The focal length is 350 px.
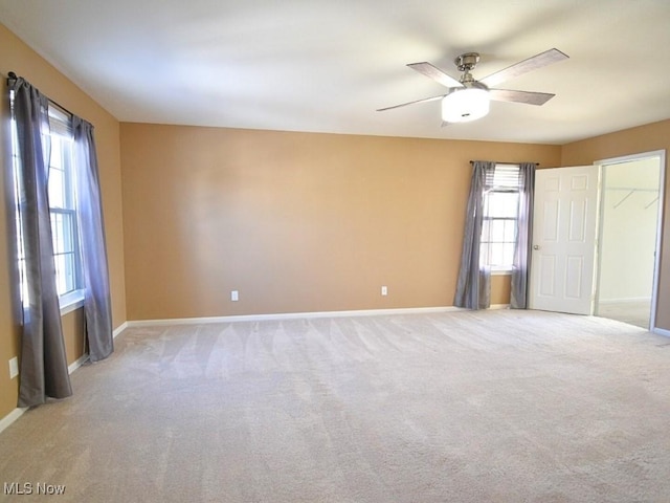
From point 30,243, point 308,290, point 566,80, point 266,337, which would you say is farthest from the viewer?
point 308,290

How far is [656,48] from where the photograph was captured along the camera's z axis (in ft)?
7.80

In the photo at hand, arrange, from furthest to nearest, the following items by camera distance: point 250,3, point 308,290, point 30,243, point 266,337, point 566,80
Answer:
point 308,290 > point 266,337 > point 566,80 > point 30,243 > point 250,3

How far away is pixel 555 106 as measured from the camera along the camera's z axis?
11.9 feet

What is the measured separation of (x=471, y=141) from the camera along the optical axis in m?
5.16

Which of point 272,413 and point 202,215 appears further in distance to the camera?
point 202,215

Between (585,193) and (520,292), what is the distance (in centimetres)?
165

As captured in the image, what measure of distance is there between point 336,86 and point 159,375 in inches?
115

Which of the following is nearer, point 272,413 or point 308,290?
point 272,413

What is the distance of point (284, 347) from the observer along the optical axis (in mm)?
3650

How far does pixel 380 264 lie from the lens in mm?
4980

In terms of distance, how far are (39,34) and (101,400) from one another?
2.50 meters

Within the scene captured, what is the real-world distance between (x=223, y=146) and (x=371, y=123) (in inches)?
73.9

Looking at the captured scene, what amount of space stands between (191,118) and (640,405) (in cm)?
492

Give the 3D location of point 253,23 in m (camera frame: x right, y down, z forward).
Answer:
(-0.49, -1.37, 2.10)

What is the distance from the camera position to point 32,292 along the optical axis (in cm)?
232

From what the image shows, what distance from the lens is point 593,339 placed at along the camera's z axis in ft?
13.0

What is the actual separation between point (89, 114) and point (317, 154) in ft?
8.25

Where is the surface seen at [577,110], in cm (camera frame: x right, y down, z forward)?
(261, -151, 375)

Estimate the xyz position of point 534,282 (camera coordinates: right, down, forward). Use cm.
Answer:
(302, 47, 529)

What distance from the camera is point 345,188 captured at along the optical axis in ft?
15.8

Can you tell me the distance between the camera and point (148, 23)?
2088mm

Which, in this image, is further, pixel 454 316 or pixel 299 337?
pixel 454 316
